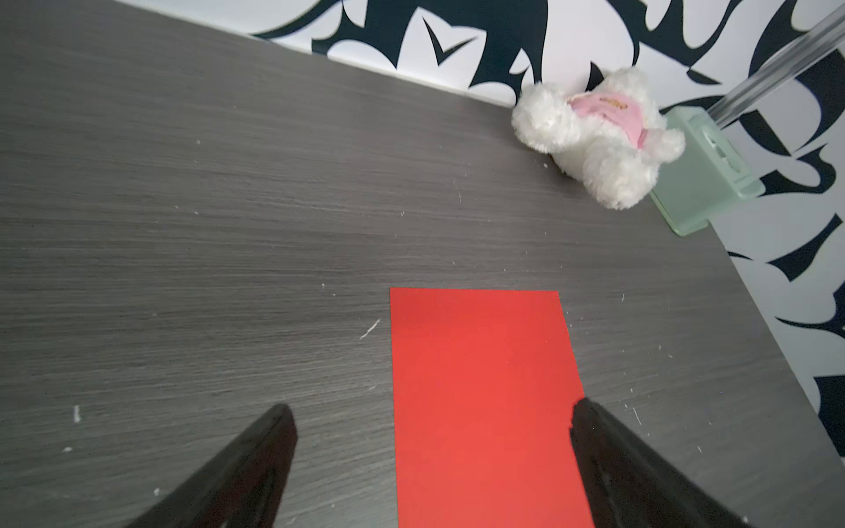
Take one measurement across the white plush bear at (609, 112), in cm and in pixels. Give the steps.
Real size ≈ 20.0 cm
Edges: (564, 171), (641, 72)
Size in pixels = √((641 − 564)² + (171 − 72)²) = 125 px
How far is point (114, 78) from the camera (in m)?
0.279
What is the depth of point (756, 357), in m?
0.462
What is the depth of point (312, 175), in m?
0.311
